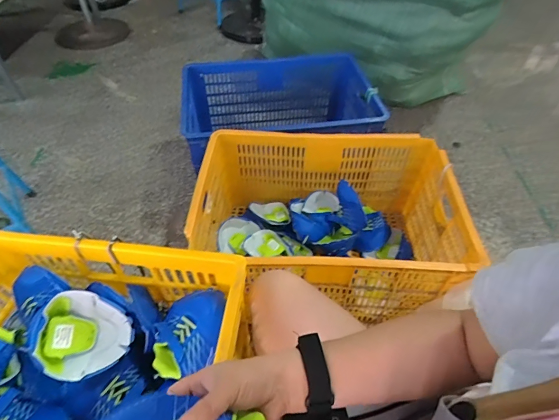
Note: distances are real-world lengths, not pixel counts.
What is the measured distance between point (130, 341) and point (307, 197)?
2.129ft

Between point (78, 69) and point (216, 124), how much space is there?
0.98m

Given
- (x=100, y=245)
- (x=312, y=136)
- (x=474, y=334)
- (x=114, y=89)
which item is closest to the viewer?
(x=474, y=334)

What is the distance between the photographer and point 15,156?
1.37 meters

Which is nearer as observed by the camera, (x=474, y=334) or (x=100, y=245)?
(x=474, y=334)

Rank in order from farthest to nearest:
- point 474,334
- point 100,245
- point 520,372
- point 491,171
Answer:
1. point 491,171
2. point 100,245
3. point 474,334
4. point 520,372

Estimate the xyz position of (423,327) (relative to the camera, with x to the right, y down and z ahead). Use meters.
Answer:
(0.148, 0.121, 0.366)

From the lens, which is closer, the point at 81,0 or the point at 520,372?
the point at 520,372

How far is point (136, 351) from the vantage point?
58.0 centimetres

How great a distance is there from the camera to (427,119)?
5.249 ft

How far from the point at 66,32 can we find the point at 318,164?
1.91m

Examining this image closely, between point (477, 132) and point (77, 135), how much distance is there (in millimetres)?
1673

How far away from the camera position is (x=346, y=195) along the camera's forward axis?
942 millimetres

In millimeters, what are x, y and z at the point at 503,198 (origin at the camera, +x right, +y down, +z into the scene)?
(783, -39, 1247)

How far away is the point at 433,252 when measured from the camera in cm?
92.7

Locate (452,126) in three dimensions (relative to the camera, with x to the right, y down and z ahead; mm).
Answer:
(752, -363, 1543)

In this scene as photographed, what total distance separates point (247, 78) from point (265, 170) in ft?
1.55

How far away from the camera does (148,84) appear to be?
70.78 inches

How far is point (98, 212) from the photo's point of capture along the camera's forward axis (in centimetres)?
118.3

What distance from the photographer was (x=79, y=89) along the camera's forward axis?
5.622 feet

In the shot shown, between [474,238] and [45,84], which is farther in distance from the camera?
[45,84]

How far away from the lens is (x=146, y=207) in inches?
47.32

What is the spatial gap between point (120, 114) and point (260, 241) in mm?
1017
